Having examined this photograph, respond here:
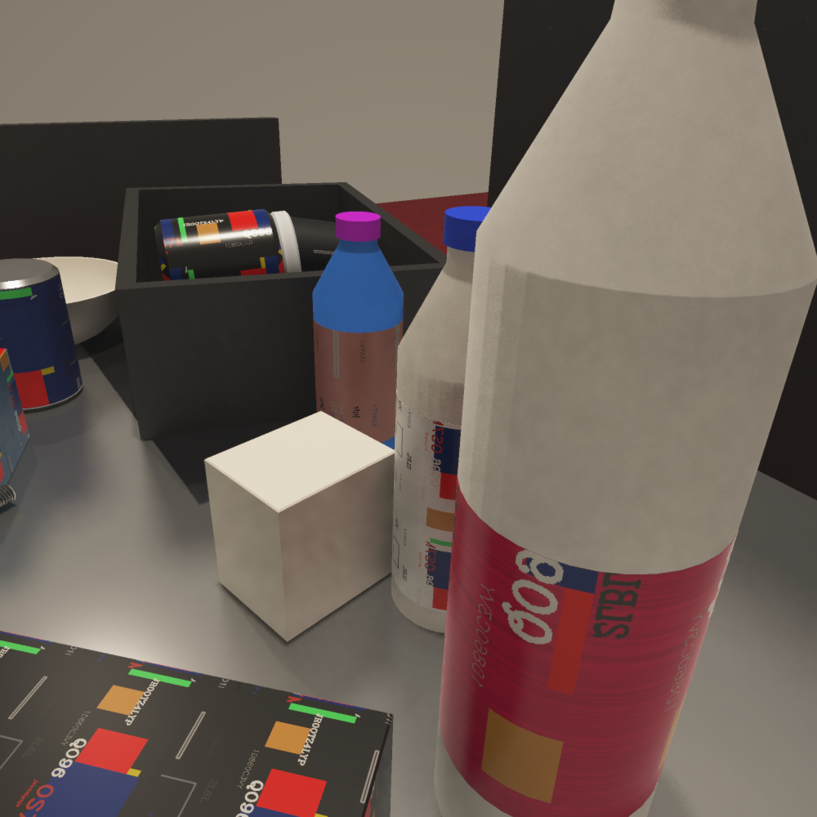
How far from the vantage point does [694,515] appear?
0.18 meters

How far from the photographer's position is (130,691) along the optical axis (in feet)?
0.82

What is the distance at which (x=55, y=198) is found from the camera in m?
0.96

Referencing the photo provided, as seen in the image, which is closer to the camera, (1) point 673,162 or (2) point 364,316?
(1) point 673,162

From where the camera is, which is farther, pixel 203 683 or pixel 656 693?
pixel 203 683

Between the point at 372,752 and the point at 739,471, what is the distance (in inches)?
5.86

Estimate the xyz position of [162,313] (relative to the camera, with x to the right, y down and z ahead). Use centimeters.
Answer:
(-17.6, -6.8, 49.4)

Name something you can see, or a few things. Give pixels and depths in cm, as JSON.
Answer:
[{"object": "box", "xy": [302, 520], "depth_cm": 33.5}]

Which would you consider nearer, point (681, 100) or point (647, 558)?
point (681, 100)

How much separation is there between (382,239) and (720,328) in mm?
581

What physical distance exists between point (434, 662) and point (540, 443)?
0.21 m

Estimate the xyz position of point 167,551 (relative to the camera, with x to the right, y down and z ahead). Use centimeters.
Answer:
(-14.7, 8.7, 42.1)

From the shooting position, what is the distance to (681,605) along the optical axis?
194 millimetres

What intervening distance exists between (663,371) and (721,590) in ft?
0.99

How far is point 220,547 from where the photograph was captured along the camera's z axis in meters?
0.38

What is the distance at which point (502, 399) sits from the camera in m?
0.18

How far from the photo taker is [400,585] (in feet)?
1.23

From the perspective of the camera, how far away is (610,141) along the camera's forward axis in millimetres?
153
